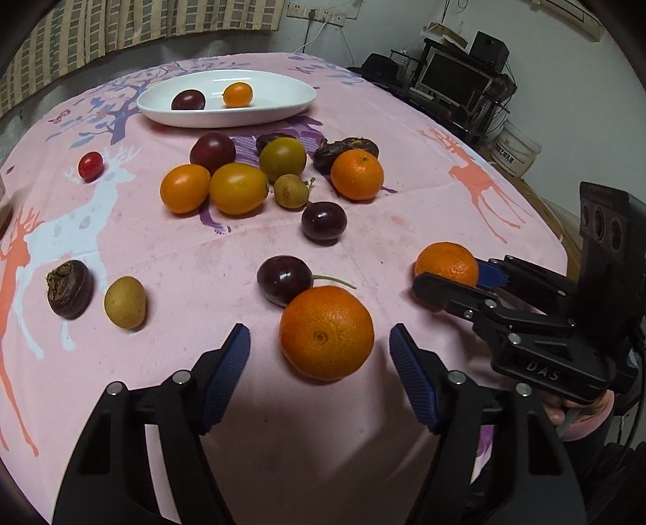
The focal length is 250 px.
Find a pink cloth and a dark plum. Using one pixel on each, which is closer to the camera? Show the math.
Pink cloth: pixel (297, 451), depth ≈ 9.0 cm
Dark plum: pixel (324, 221), depth ≈ 15.3 cm
Comparison: 9.0 < 15.3
Closer to the camera: pink cloth
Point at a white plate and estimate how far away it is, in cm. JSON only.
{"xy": [281, 97], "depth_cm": 32.1}
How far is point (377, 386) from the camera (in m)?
0.117
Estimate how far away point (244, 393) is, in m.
0.103
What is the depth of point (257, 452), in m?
0.087
